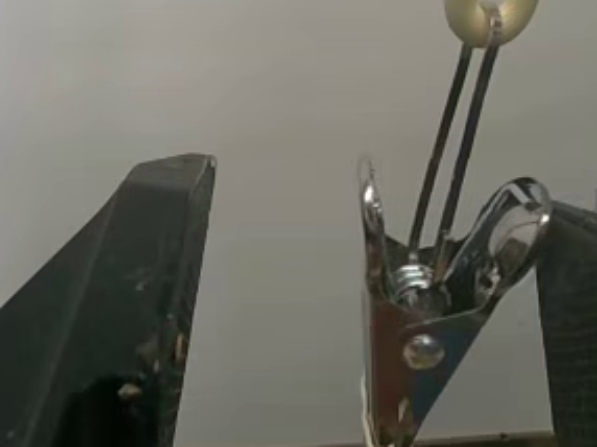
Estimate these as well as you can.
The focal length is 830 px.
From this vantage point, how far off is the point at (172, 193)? 8.3cm, roughly.
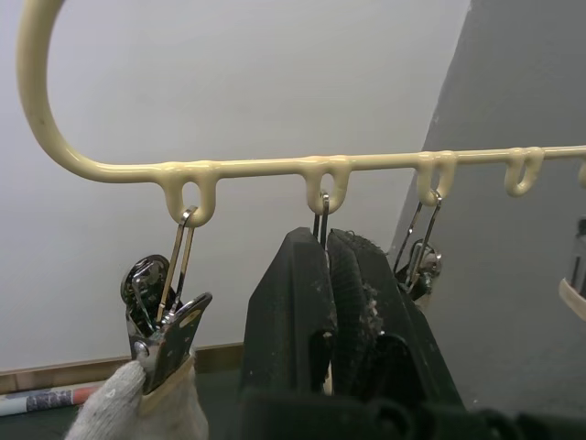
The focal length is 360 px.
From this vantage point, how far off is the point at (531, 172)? 15.4cm, roughly.
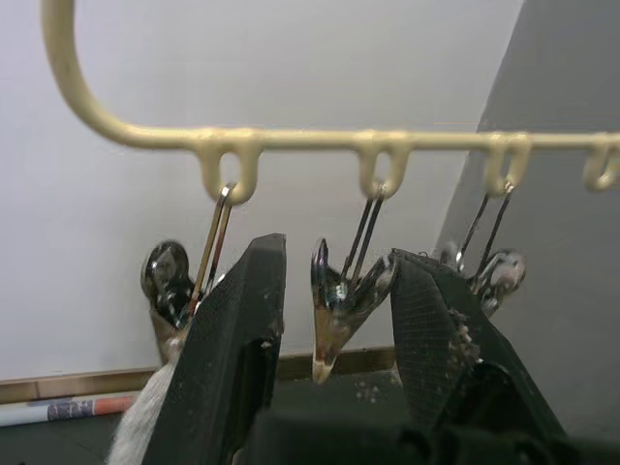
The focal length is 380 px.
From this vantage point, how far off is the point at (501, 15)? 76.3cm, roughly.
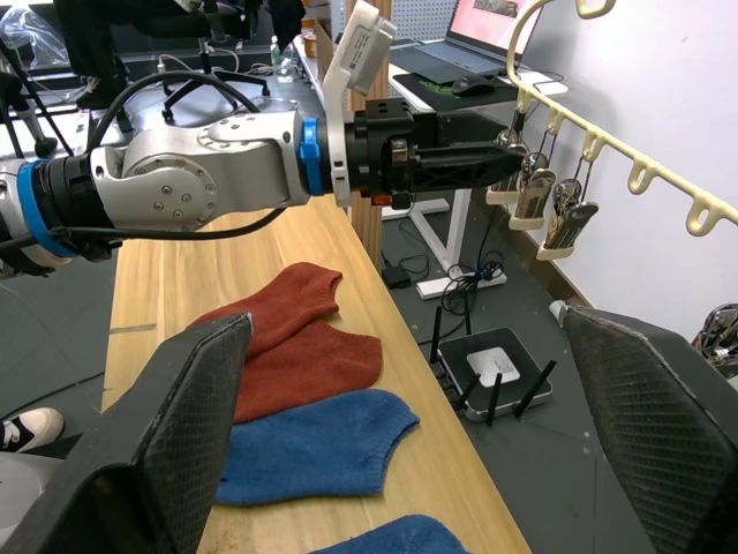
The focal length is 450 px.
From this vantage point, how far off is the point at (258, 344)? 43.9cm, roughly.
